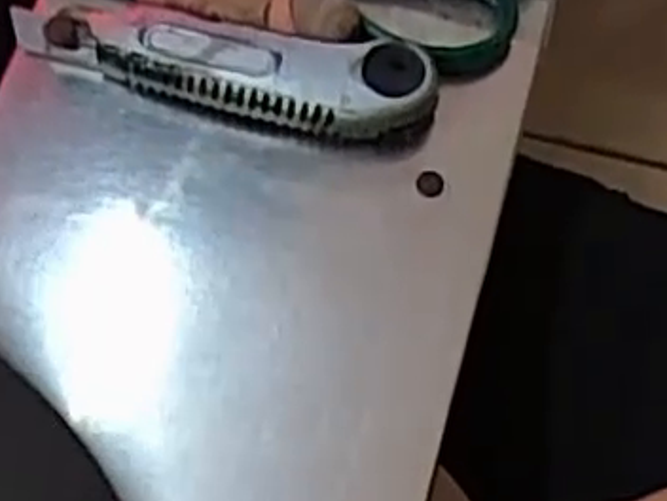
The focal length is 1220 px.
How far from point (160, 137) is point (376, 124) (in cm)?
8.2

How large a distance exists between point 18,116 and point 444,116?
162 millimetres

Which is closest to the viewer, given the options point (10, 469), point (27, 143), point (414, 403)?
point (10, 469)

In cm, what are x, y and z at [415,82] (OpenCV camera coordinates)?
(3.1, -6.1, 45.6)

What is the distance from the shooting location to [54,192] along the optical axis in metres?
0.457

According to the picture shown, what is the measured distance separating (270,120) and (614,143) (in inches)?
41.32

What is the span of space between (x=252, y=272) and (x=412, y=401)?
0.074m

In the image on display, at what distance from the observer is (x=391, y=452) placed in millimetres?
414

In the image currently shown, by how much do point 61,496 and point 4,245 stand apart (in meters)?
0.218

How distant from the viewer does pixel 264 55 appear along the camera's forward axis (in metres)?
0.457

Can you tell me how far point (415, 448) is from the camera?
0.416 m

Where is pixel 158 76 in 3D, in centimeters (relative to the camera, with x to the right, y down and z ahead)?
(-6.5, -6.4, 46.6)

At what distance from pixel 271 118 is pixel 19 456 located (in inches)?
9.57

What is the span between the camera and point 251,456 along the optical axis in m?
0.407

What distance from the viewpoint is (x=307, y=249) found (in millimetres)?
451

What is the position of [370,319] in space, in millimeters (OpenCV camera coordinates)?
(13, 25, 439)

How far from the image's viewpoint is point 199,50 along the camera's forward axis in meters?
0.461

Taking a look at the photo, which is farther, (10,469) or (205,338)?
(205,338)

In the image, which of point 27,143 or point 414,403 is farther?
point 27,143

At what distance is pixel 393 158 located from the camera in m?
0.472

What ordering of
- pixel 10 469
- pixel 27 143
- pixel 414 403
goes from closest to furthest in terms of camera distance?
pixel 10 469
pixel 414 403
pixel 27 143

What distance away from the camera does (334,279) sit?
447 millimetres
